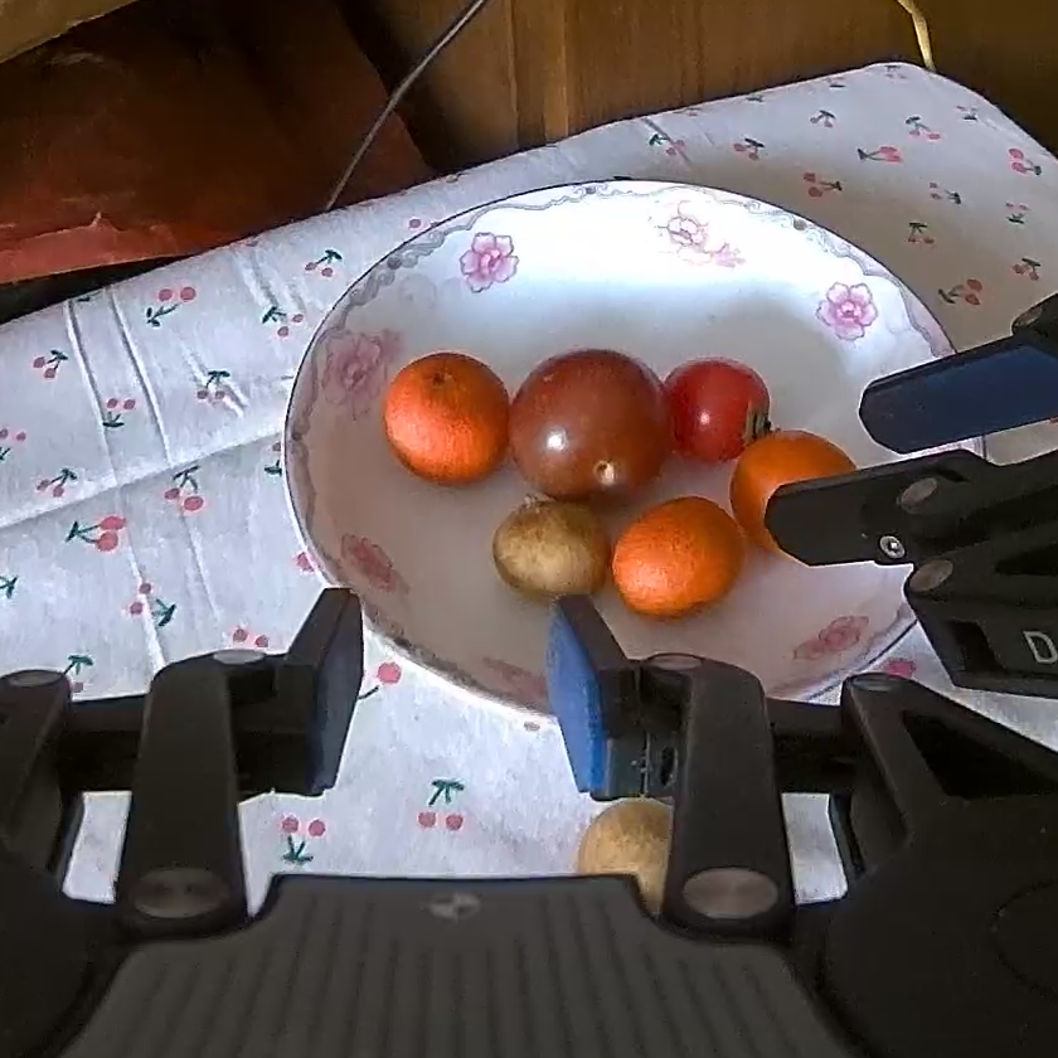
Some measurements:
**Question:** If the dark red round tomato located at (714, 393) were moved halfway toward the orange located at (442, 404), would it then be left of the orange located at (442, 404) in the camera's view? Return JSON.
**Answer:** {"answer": "no"}

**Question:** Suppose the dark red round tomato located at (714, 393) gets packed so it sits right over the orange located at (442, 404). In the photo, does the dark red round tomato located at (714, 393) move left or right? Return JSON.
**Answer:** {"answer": "left"}

